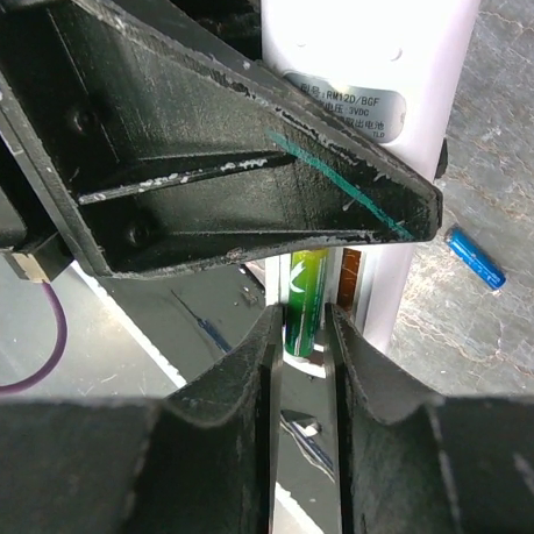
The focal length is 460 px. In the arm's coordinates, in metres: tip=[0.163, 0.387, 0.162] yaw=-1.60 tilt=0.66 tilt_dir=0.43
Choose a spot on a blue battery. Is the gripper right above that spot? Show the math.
Blue battery: pixel (471, 255)
Where the gripper would land: (301, 311)
Gap right in the image ≈ 0.056 m
Gap up in the image ≈ -0.017 m (measured in the arm's xy plane; from this camera angle, the point appears above the landing spot)
Image right, in the arm's axes = (cos(yaw), sin(yaw)) = (cos(-1.60), sin(-1.60)) = (-0.029, -1.000)
Image up, in the arm's axes = (-sin(yaw), cos(yaw)) = (1.000, -0.029)
Move = gap right * image right + gap up * image up = 0.056 * (-0.029, -1.000) + (-0.017) * (1.000, -0.029) = (-0.019, -0.056) m
Goal = tip + move = (0.163, 0.387) + (-0.019, -0.056) = (0.144, 0.331) m
Distance to move = sqrt((-0.019)^2 + (-0.056)^2) = 0.059 m
Lined up (within 0.02 m)? 0.059 >= 0.02, so no
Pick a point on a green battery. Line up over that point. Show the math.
Green battery: pixel (308, 263)
Where the gripper would land: (301, 311)
Gap right in the image ≈ 0.006 m
Gap up in the image ≈ 0.021 m
Image right, in the arm's axes = (cos(yaw), sin(yaw)) = (cos(-1.60), sin(-1.60)) = (-0.029, -1.000)
Image up, in the arm's axes = (-sin(yaw), cos(yaw)) = (1.000, -0.029)
Move = gap right * image right + gap up * image up = 0.006 * (-0.029, -1.000) + 0.021 * (1.000, -0.029) = (0.021, -0.007) m
Goal = tip + move = (0.163, 0.387) + (0.021, -0.007) = (0.184, 0.380) m
Distance to move = sqrt(0.021^2 + (-0.007)^2) = 0.022 m
Lined up before moving (within 0.02 m)? 0.022 >= 0.02, so no
